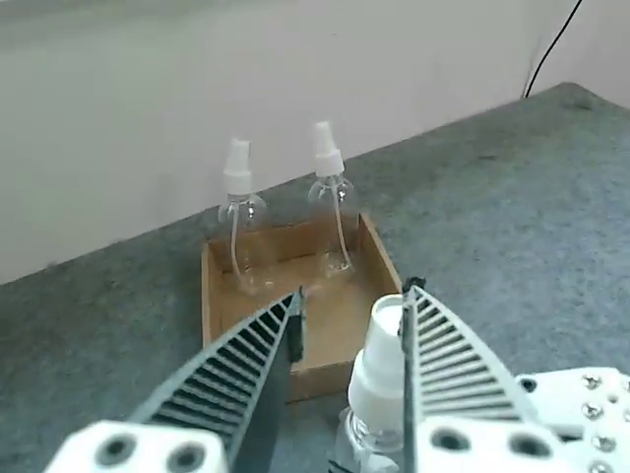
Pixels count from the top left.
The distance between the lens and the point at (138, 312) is 15.7 inches.
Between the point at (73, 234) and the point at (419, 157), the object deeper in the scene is the point at (419, 157).
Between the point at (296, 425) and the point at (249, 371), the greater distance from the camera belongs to the point at (296, 425).
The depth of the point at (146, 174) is 17.8 inches.
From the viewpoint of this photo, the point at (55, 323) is 15.5 inches away.
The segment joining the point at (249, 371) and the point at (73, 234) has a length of 16.5 inches.
